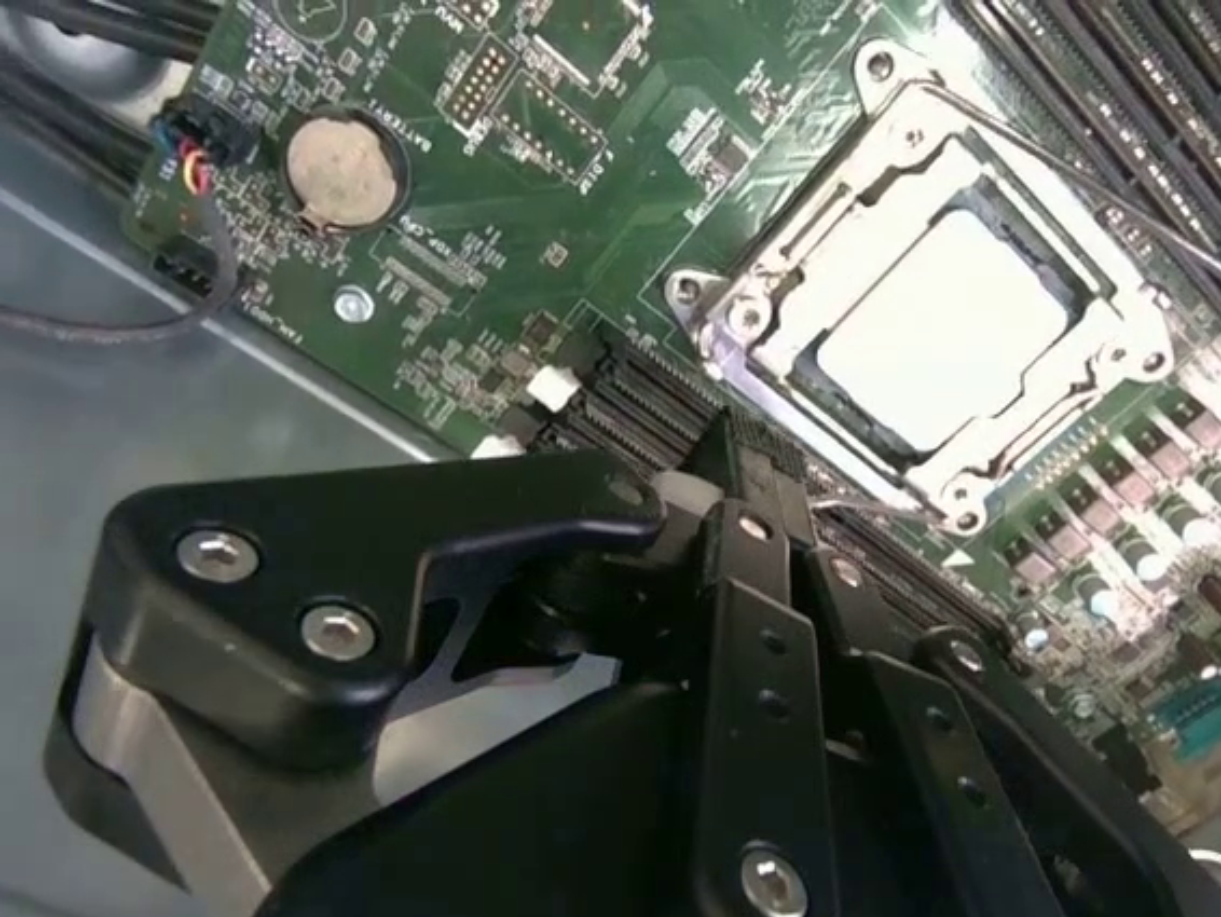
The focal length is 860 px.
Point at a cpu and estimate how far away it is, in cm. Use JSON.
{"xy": [948, 324], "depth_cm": 18.3}
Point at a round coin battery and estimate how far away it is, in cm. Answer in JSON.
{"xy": [341, 171], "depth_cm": 16.1}
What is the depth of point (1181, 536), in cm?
21.9
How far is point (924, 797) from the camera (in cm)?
8.3
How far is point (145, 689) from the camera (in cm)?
7.1
